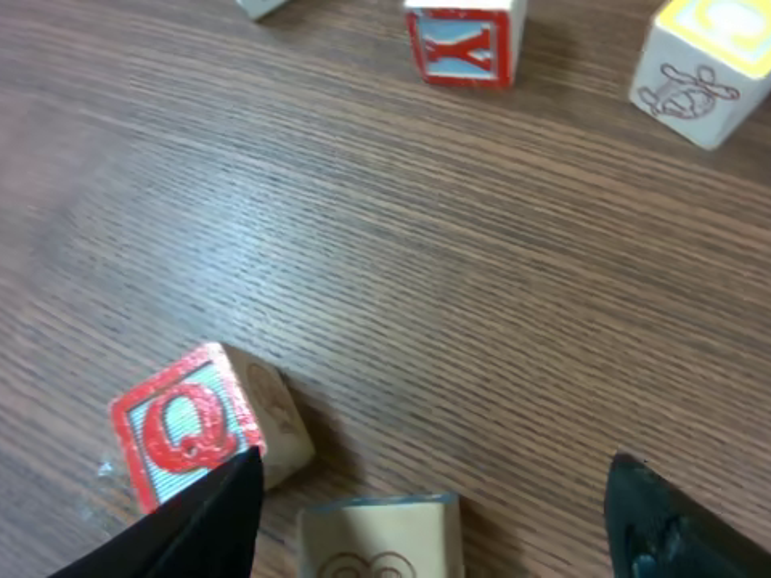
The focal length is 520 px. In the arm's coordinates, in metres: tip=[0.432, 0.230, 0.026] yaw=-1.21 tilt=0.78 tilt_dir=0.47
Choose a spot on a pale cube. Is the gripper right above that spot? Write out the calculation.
Pale cube: at (383, 537)
Where the gripper would land: (449, 477)
Gap right in the picture ≈ -0.011 m
Gap up in the picture ≈ -0.011 m
Picture right, in the arm's axes = (cos(yaw), sin(yaw)) = (cos(-1.21), sin(-1.21)) = (0.353, -0.936)
Picture up, in the arm's axes = (-sin(yaw), cos(yaw)) = (0.936, 0.353)
Move = gap right * picture right + gap up * picture up = -0.011 * (0.353, -0.936) + (-0.011) * (0.936, 0.353) = (-0.014, 0.006) m
Goal = tip + move = (0.432, 0.230) + (-0.014, 0.006) = (0.418, 0.236) m
Length of the move = sqrt((-0.014)^2 + 0.006^2) = 0.015 m
Lined up (within 0.02 m)? 0.015 < 0.02, so yes
